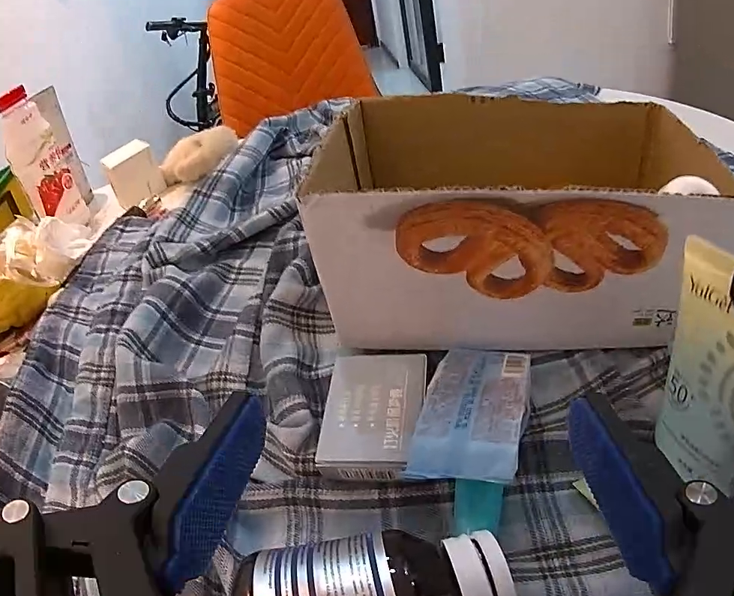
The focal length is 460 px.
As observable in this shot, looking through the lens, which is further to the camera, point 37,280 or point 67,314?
point 37,280

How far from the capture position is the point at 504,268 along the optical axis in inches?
7.70

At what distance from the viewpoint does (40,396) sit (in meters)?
0.230

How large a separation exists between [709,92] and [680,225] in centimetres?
181.8

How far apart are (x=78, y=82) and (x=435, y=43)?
1.933 meters

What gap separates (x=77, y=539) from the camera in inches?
2.44

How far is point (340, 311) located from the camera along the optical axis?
0.233 metres

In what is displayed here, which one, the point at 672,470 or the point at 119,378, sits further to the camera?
the point at 119,378

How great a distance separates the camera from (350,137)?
0.906 feet

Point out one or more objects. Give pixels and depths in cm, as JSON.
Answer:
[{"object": "plaid cloth", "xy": [178, 292], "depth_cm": 30.1}, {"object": "blue wrapped pack", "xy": [470, 411], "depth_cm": 17.7}, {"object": "pale tube", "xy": [714, 358], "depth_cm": 11.5}, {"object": "flat grey packet", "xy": [372, 411], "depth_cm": 20.4}, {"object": "milk bottle", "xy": [42, 157], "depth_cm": 40.3}]

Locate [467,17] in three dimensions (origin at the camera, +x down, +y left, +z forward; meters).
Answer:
(-0.970, -0.327, 1.355)

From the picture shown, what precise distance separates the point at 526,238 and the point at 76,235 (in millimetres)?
448

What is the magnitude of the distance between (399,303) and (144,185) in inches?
15.64

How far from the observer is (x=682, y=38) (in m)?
1.316

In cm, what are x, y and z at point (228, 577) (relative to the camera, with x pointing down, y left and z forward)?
(10.9, 5.7, 15.0)

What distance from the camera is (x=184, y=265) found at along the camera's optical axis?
33.8cm

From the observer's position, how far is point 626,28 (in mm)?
1366

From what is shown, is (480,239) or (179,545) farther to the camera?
(480,239)
